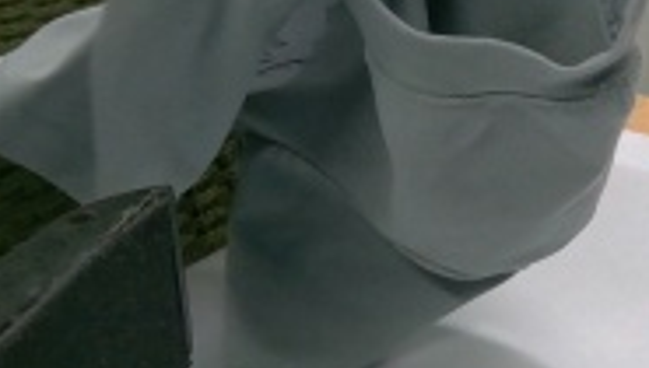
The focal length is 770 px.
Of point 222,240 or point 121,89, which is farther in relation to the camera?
point 222,240

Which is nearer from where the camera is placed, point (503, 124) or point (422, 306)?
point (503, 124)

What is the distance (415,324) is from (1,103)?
6.63 inches

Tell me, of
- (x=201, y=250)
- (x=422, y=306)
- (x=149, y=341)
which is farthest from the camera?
(x=201, y=250)

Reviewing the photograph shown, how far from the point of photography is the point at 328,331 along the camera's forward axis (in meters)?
0.308

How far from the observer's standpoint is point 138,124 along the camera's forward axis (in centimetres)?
21.6

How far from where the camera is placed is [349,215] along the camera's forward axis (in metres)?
0.299

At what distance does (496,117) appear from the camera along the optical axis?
0.592 feet

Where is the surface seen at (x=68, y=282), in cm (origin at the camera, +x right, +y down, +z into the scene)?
(-2.3, 0.9, 7.6)

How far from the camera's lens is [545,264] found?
345mm

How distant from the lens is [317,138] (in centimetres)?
28.9

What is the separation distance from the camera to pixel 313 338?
310 millimetres

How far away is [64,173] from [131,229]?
0.222 m

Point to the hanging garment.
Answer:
(447,40)

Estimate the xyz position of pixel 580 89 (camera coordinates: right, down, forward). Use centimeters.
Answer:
(5.9, -2.2, 17.0)

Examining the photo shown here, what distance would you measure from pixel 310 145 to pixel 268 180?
2.6cm

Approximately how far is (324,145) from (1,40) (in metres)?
0.350

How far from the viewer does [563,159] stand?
0.186 metres
